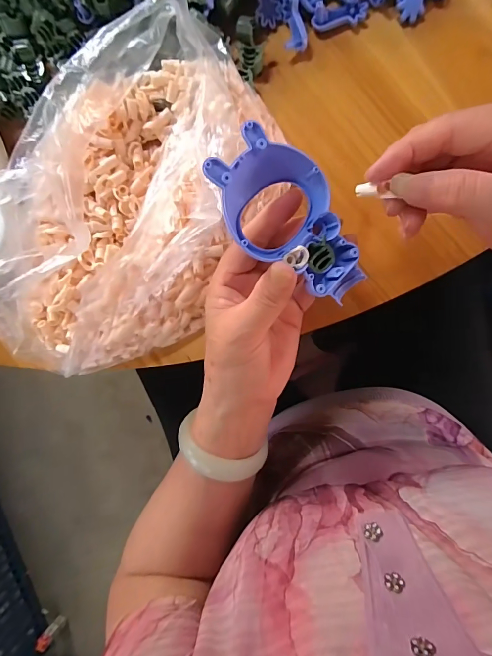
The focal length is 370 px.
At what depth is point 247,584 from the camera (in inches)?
8.80

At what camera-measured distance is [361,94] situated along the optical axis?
27.5 cm

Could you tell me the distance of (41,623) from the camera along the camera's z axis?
1.172 metres

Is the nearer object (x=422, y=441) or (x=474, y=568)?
(x=474, y=568)

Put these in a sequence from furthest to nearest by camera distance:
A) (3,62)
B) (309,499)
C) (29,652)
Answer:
(29,652) → (3,62) → (309,499)

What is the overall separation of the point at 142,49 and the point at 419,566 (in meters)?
0.368

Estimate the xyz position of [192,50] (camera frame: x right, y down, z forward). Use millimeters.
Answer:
(-34, -180, 242)

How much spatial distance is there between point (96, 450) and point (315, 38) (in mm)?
1210

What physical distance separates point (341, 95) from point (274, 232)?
0.136m

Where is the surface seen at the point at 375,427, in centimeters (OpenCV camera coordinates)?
(12.7, 9.8, 35.5)

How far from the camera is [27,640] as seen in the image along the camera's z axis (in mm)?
1113

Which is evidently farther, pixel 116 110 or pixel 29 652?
pixel 29 652

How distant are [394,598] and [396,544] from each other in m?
0.030

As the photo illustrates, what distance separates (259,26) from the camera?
0.915 ft

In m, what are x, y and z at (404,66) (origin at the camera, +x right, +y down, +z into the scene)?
(0.118, -0.194, 0.272)

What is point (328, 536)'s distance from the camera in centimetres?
23.4

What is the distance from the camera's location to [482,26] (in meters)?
0.265

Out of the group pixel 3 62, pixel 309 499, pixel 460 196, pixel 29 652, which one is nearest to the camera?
pixel 460 196

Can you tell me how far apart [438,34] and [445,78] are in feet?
0.108

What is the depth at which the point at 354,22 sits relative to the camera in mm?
271

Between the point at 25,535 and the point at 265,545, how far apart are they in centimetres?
130.1

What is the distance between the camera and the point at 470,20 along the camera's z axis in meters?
0.267

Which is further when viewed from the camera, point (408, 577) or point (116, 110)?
point (116, 110)
